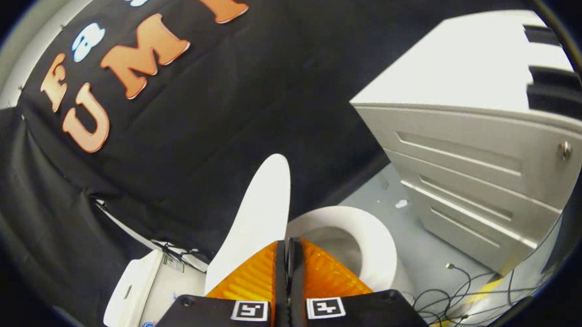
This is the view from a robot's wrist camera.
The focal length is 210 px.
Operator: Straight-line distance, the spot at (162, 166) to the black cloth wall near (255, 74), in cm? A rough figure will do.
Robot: About 66 centimeters apart.
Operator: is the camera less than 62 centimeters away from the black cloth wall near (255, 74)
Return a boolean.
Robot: false
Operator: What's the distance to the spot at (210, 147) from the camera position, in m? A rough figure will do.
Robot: Maybe 0.92 meters.
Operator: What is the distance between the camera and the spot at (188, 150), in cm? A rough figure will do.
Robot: Depth: 90 centimeters.
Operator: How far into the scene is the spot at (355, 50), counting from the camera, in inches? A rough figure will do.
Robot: Looks like 35 inches.
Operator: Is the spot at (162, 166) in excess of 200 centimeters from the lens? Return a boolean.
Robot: false
